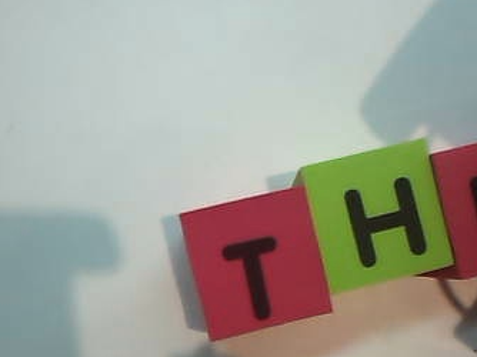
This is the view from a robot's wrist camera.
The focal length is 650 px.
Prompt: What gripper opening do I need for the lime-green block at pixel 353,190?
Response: Around 4.9 cm, I'd say.

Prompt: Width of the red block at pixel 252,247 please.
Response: Roughly 4.7 cm.

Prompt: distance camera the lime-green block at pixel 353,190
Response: About 25.1 cm.

